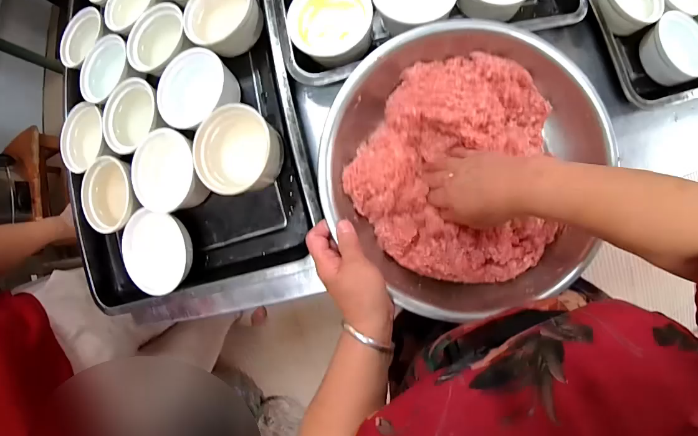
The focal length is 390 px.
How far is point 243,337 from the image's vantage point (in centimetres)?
146.9

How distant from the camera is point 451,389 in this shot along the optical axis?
239 millimetres

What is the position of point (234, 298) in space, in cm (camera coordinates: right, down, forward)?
(-15.4, 10.6, 48.8)

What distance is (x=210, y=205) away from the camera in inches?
19.31

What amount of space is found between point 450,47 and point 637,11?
0.869 ft

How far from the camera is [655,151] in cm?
41.3

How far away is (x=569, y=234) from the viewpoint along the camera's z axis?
0.392 m

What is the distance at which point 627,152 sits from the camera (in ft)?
1.381

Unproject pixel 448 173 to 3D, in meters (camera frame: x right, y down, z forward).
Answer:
(0.100, -0.045, 0.377)

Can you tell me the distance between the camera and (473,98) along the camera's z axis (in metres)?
0.379

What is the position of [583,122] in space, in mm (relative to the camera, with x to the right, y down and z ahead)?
(264, -107, 367)

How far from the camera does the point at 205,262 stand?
0.496 metres

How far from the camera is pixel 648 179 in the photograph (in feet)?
0.713

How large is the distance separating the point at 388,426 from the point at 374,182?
241 mm
